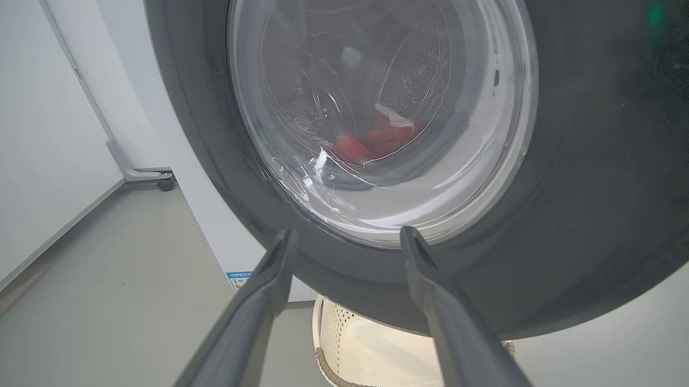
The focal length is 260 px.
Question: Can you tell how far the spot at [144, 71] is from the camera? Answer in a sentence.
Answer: From the lens, the spot at [144, 71] is about 276 millimetres away.

